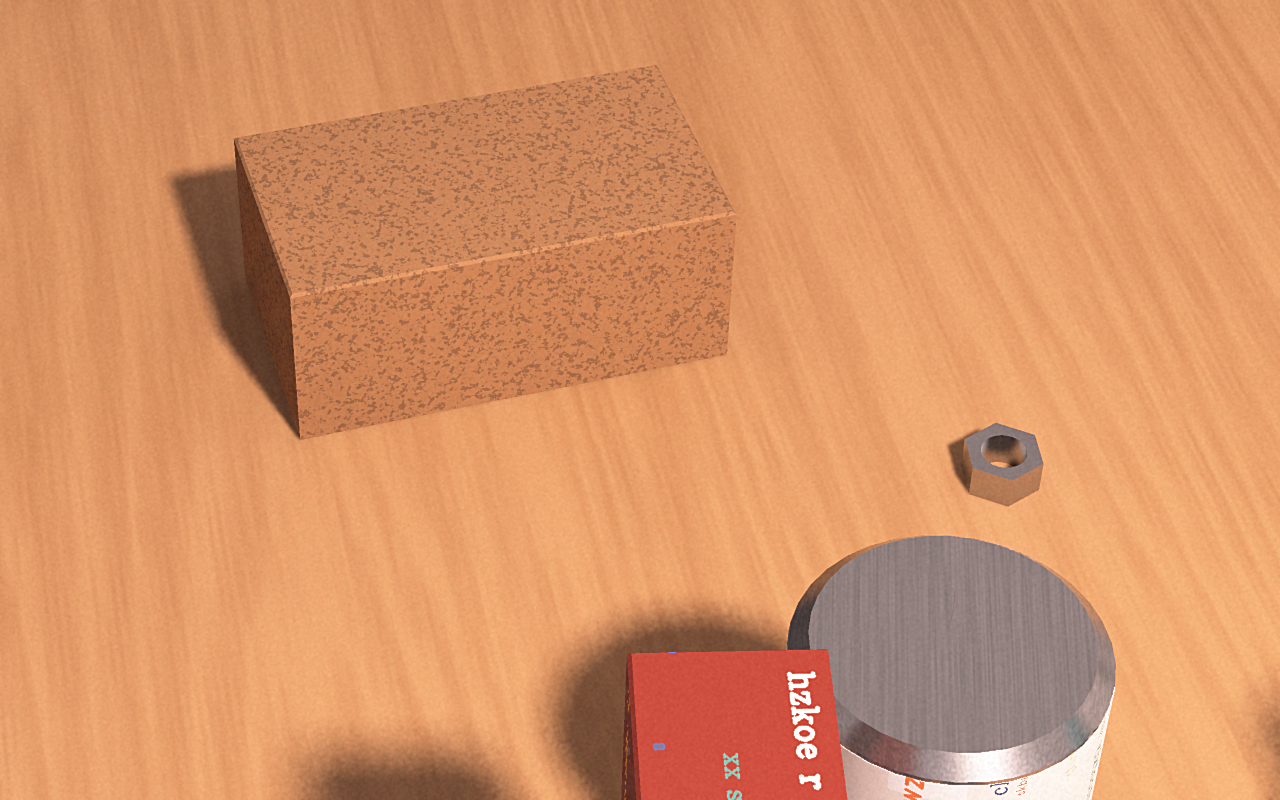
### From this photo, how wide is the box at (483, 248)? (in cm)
Edge to edge, the box at (483, 248) spans 8.5 cm.

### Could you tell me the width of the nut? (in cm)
Edge to edge, the nut spans 2.1 cm.

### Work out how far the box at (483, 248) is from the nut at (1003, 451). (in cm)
The estimated distance from the nut at (1003, 451) to the box at (483, 248) is 15.1 cm.

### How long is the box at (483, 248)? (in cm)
The actual length of the box at (483, 248) is close to 13.7 cm.

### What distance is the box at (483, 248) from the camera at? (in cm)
From the viewpoint of this photo, the box at (483, 248) is 77.6 cm away.

